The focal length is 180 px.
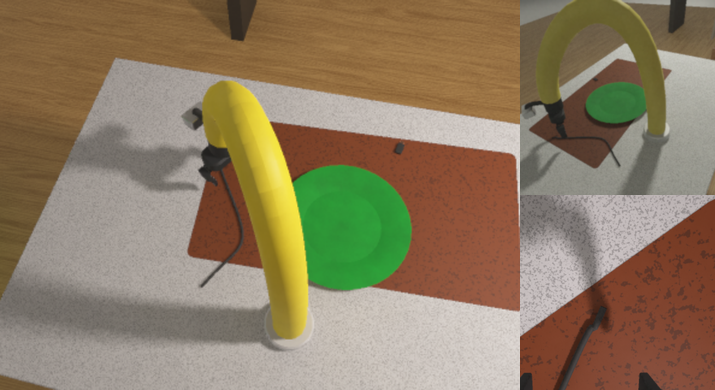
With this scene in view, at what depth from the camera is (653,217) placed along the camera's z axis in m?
0.15

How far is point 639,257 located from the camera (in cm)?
14.6

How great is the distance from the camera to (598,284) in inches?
5.59

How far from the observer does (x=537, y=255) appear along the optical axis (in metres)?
0.13

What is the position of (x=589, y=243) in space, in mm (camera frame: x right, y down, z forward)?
(-23, -37, 139)

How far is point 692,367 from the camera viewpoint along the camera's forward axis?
0.16 meters

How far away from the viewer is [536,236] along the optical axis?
0.13m

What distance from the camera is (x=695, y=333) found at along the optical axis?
159mm

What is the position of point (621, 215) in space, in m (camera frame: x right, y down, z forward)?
(0.002, -0.057, 0.142)

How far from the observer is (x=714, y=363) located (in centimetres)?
16.4

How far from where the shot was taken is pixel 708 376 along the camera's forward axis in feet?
0.54
